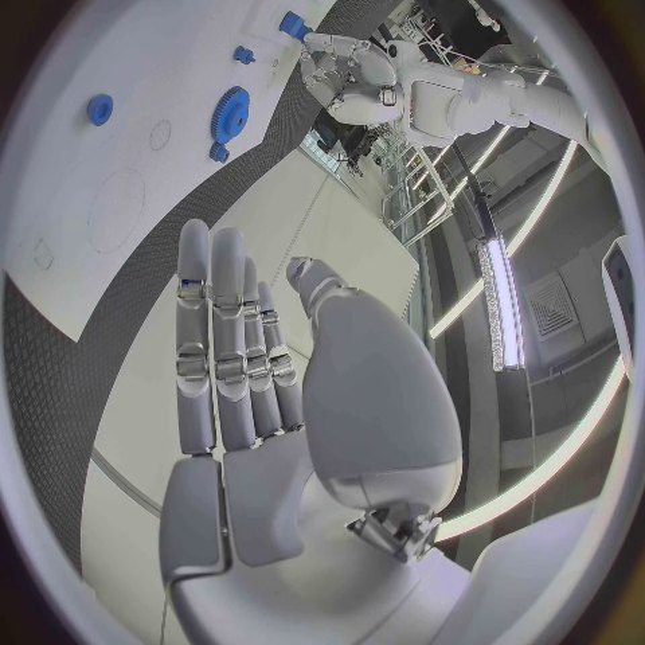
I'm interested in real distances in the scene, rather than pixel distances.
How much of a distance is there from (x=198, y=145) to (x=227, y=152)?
0.048 meters

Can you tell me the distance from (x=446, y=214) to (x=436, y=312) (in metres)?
1.336

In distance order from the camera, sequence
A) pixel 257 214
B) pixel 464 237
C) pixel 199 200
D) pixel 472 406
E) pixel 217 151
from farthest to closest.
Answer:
pixel 464 237 → pixel 472 406 → pixel 257 214 → pixel 199 200 → pixel 217 151

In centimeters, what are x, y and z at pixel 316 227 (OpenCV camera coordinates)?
(0.4, -45.9, 104.6)

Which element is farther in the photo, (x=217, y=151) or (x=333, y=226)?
(x=333, y=226)

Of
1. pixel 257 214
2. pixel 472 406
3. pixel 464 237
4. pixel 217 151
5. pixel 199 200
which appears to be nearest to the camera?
pixel 217 151

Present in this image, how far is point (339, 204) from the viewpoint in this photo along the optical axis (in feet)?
3.429

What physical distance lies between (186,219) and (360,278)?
108.3 centimetres

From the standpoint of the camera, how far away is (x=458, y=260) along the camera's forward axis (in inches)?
76.78

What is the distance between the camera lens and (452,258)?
2048 millimetres

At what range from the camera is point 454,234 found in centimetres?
206.2

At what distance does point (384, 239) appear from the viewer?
1.153m

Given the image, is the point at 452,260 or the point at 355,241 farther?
the point at 452,260

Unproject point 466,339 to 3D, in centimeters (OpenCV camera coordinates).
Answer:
(180.0, 16.8, 170.2)

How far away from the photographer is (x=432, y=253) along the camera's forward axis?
7.680 ft

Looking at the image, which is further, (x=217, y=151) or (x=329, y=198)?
(x=329, y=198)

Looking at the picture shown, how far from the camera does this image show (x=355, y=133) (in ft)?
4.362

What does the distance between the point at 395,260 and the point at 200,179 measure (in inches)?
49.80

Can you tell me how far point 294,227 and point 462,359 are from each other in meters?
2.129

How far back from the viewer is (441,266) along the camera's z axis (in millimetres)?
2177

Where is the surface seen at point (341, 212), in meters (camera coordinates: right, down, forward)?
(0.166, -0.552, 1.058)

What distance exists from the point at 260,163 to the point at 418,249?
2686 mm

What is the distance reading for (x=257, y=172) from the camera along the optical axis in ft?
1.313
